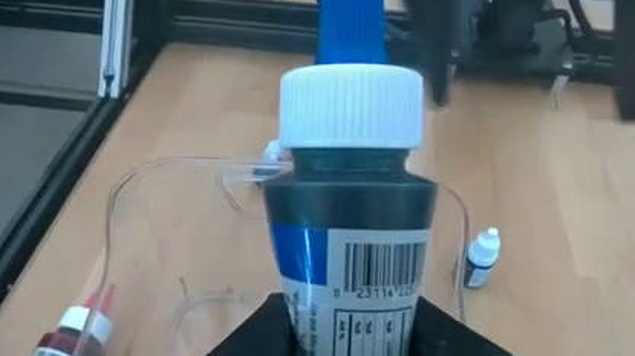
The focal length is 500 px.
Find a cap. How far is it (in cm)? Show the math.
Position in the image: (351, 103)
Endpoints: (280, 105), (423, 107)
Apparent span = √((423 - 280)² + (107 - 105)²) = 143 px
Actual span ≈ 2.6 cm
Distance from the camera = focal length × actual span / apparent span = 500 × 2.6 / 143 = 9.1 cm
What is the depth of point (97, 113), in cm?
45.2
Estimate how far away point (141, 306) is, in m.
0.323
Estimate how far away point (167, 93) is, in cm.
47.7
